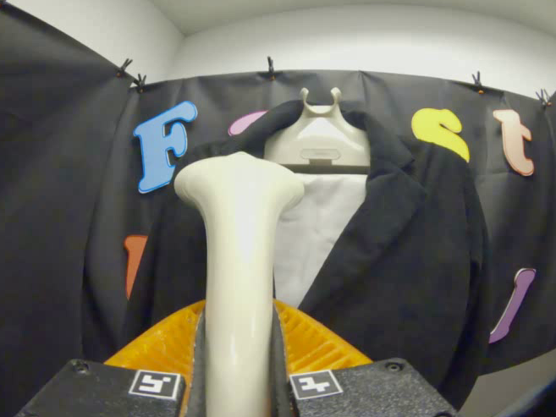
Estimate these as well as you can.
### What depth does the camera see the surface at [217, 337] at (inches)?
3.9 inches

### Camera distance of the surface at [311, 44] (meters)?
1.166 meters

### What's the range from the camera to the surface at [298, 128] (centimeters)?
34.0 centimeters

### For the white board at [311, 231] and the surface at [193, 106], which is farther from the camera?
The surface at [193, 106]

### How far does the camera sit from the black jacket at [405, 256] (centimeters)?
24.7 centimeters

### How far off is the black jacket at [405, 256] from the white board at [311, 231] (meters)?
0.103 meters

